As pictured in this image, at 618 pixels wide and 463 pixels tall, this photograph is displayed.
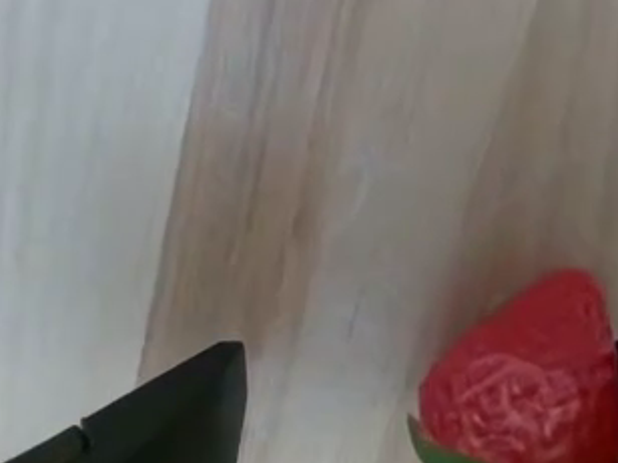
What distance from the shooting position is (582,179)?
10.0cm

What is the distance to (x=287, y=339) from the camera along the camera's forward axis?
0.115 m

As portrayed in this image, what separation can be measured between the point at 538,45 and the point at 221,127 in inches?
1.98

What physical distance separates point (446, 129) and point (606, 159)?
0.085ft

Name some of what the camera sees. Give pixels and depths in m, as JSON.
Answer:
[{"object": "red strawberry", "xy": [528, 389], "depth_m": 0.086}]

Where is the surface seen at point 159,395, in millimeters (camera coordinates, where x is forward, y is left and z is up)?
(84, 19, -21)

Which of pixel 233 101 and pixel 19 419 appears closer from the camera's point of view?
pixel 233 101

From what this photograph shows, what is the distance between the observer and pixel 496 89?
3.87 inches

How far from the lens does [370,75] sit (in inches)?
3.95

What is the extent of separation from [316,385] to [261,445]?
0.055 ft

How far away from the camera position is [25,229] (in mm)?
115

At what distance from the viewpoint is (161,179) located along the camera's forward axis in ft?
0.359

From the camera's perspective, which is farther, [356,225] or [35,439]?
[35,439]

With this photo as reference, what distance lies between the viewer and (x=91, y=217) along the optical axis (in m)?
0.113

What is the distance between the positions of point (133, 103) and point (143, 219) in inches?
0.75

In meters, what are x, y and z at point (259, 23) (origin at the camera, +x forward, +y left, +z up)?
(0.100, 0.007, 0.031)

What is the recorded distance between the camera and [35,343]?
12.1 cm
